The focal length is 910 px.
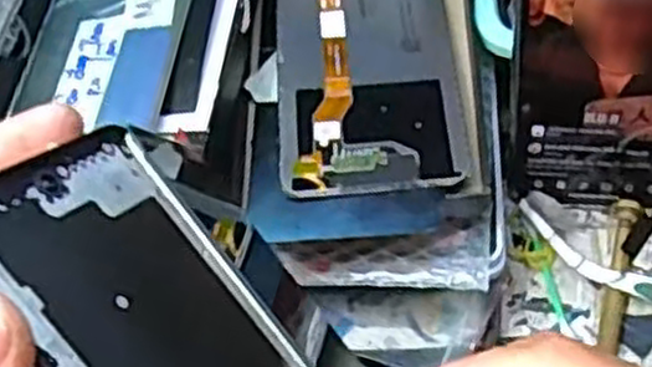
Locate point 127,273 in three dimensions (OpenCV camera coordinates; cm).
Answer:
(-4.9, 2.3, 23.5)

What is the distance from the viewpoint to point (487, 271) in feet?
1.155

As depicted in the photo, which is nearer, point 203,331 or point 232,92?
point 203,331

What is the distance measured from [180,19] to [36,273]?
19.8 cm

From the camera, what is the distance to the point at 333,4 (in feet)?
1.314

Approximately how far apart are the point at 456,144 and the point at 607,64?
0.073m

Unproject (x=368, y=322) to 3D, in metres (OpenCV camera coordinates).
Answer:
(0.018, 0.060, 0.391)

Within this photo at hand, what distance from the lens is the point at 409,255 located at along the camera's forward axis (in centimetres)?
36.0

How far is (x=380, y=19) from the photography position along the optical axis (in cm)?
39.6

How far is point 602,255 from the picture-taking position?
0.396 m

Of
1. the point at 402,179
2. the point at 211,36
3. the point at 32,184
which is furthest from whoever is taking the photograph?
the point at 211,36

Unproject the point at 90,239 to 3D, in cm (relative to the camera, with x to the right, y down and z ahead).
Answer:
(-5.8, 1.4, 23.2)

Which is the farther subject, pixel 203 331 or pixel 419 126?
pixel 419 126

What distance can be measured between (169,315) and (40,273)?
0.036m

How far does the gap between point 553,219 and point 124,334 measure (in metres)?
0.224

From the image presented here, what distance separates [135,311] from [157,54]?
178mm

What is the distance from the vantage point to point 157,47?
388mm

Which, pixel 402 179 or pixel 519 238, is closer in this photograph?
pixel 402 179

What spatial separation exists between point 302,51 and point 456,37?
65 mm

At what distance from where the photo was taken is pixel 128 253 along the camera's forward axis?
0.784ft

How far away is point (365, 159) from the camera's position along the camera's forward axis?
0.350m

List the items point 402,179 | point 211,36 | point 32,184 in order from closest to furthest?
point 32,184 → point 402,179 → point 211,36

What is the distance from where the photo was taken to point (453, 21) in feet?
1.288
